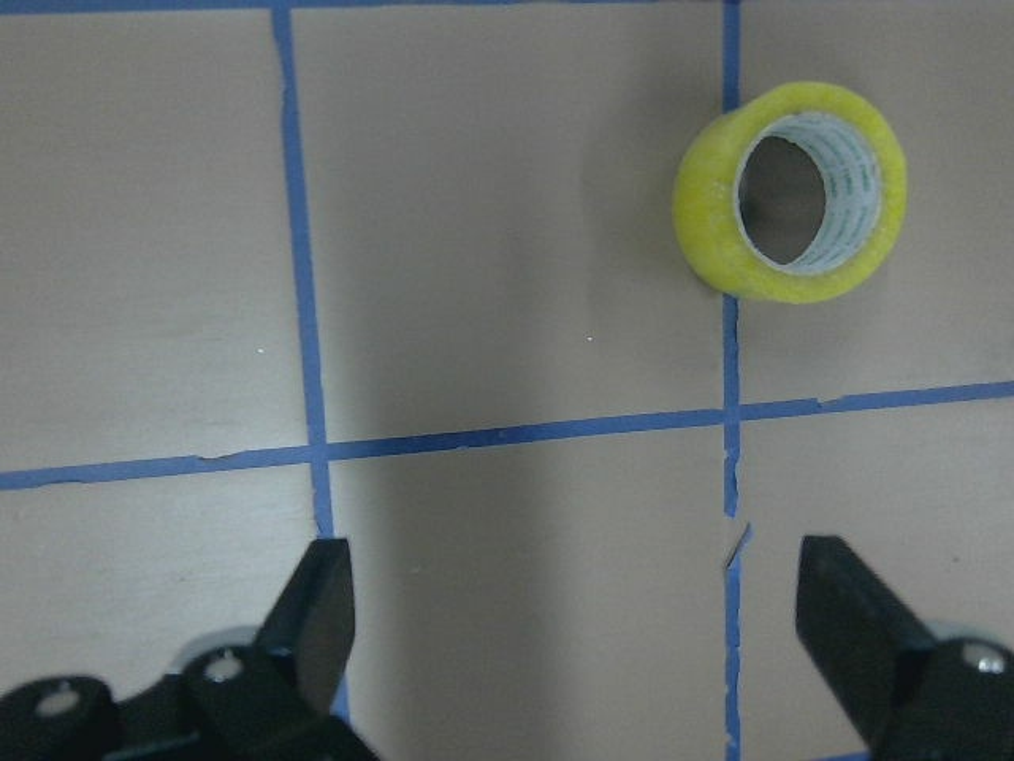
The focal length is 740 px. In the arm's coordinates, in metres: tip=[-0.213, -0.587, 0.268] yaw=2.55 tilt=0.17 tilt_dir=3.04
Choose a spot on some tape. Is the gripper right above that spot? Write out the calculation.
Tape: pixel (843, 133)
Going straight down, the gripper lands at: (481, 389)
Offset right in the image ≈ 0.185 m
Offset up in the image ≈ 0.132 m
Image right, in the arm's axes = (cos(yaw), sin(yaw)) = (cos(2.55), sin(2.55)) = (-0.830, 0.558)
Image up, in the arm's axes = (-sin(yaw), cos(yaw)) = (-0.558, -0.830)
Move = offset right × image right + offset up × image up = 0.185 × (-0.830, 0.558) + 0.132 × (-0.558, -0.830) = (-0.227, -0.006) m
New position = tip + move = (-0.213, -0.587) + (-0.227, -0.006) = (-0.440, -0.593) m
Length of the move = √((-0.227)² + (-0.006)²) = 0.227 m
Lined up (within 0.02 m)? 0.227 ≥ 0.02, so no
